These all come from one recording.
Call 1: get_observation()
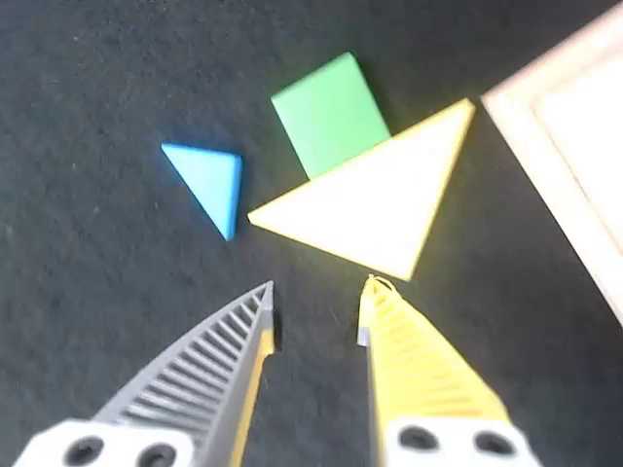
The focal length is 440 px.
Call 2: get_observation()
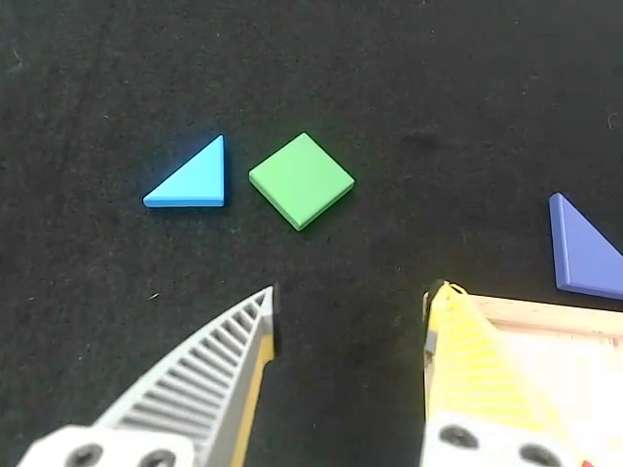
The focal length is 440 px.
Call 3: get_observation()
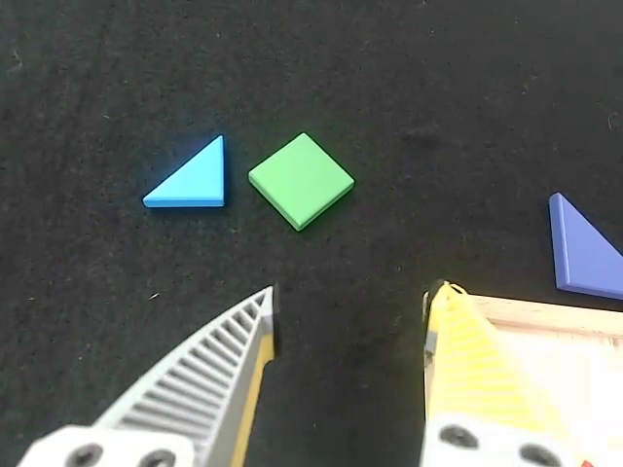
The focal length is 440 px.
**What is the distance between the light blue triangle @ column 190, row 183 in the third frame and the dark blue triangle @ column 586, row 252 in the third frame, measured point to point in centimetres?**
18.0cm

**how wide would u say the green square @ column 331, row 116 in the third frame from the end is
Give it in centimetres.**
3.4cm

